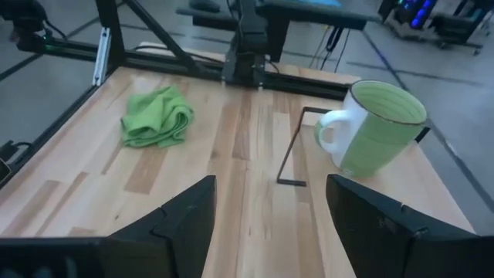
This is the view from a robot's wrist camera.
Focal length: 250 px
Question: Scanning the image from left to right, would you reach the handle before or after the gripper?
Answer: After

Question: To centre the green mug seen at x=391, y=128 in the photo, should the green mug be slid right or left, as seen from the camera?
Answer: Left

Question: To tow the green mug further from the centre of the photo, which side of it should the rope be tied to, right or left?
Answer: Right

